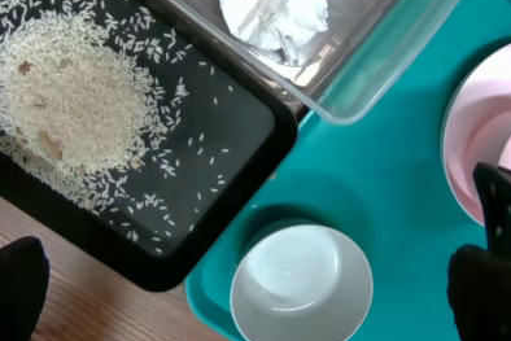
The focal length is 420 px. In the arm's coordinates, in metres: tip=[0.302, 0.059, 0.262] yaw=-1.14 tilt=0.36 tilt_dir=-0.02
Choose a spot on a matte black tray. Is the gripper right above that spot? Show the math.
Matte black tray: at (247, 125)
Spot straight below the gripper: (198, 111)
Offset right in the image ≈ 0.042 m
Offset up in the image ≈ -0.012 m
Image right, in the arm's axes = (cos(yaw), sin(yaw)) = (cos(-1.14), sin(-1.14)) = (0.418, -0.909)
Image up, in the arm's axes = (-sin(yaw), cos(yaw)) = (0.909, 0.418)
Move = offset right · image right + offset up · image up = 0.042 · (0.418, -0.909) + (-0.012) · (0.909, 0.418) = (0.007, -0.043) m
Target = tip + move = (0.302, 0.059) + (0.007, -0.043) = (0.309, 0.016) m
Distance to move = √(0.007² + (-0.043)²) = 0.044 m
Lined up (within 0.02 m)? 0.044 ≥ 0.02, so no
